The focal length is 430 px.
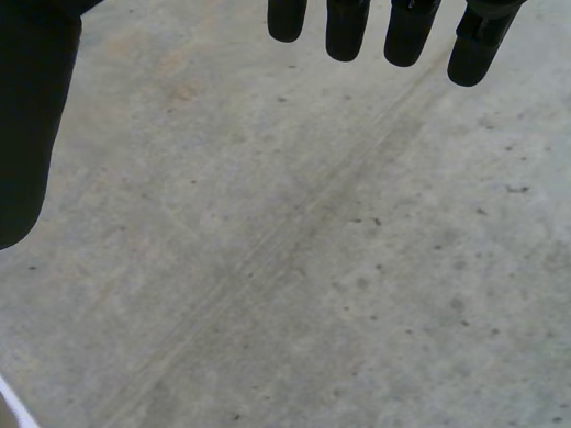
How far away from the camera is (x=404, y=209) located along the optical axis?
53.5cm

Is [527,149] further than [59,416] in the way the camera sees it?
Yes

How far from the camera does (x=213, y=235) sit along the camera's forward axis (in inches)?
21.00

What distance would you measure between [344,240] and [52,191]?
394 mm

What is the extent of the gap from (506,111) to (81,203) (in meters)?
0.575

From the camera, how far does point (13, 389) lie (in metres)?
0.472

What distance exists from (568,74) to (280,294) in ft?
1.616

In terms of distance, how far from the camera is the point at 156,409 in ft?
1.505

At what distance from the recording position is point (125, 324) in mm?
496

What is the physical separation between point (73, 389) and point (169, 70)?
1.471ft

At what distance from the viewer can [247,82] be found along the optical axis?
2.041 feet

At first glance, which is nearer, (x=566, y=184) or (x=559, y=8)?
(x=566, y=184)

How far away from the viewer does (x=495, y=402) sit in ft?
1.470

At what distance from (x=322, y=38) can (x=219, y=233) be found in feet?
1.100

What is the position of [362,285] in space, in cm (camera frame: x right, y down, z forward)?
(8.8, 8.2, 50.1)

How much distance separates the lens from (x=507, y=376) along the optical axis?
45.7 centimetres

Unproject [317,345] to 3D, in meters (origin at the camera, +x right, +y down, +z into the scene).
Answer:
(0.035, 0.144, 0.478)

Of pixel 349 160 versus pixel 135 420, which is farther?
pixel 349 160

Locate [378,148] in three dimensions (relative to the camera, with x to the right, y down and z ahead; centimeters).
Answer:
(12.0, -8.5, 56.9)

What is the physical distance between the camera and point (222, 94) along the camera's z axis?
2.020ft

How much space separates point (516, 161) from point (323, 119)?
0.250 metres
